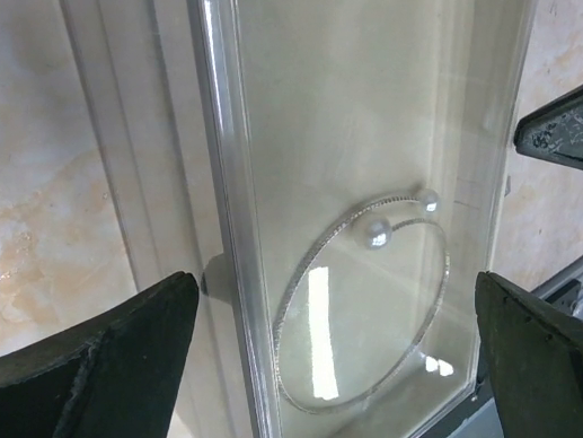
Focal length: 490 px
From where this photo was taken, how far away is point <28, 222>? about 19.8 cm
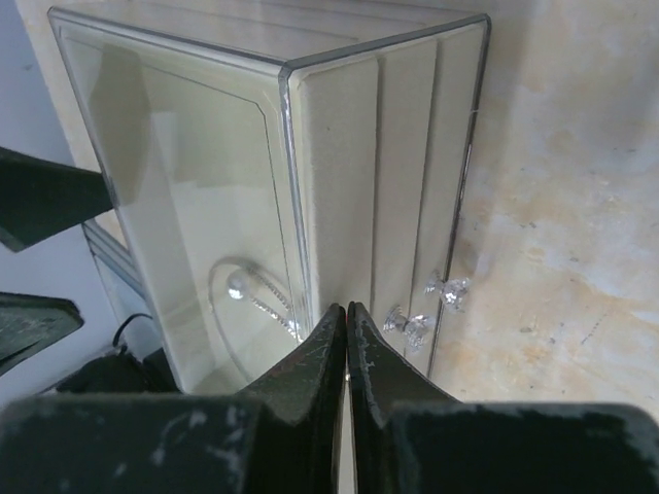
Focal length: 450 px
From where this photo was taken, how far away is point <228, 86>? about 12.3 cm
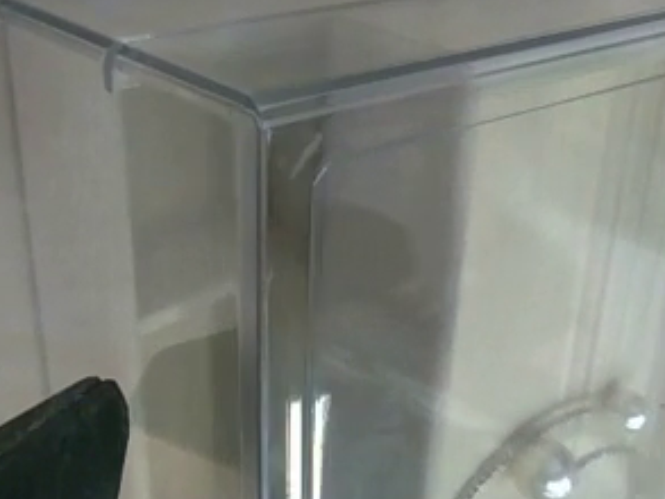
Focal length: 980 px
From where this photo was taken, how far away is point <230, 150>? about 11.9 cm
